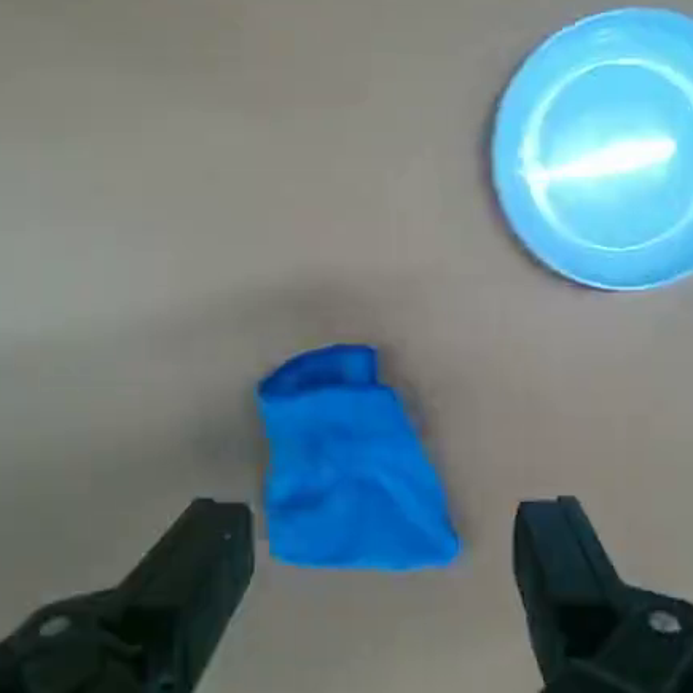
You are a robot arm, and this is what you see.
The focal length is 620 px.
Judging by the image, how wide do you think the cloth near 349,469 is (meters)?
0.118 m
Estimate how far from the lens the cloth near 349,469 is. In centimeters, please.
45.4 cm
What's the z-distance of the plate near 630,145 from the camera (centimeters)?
45.7 cm
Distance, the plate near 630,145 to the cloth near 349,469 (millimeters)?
317 mm
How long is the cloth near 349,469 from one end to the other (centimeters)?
17.0 cm
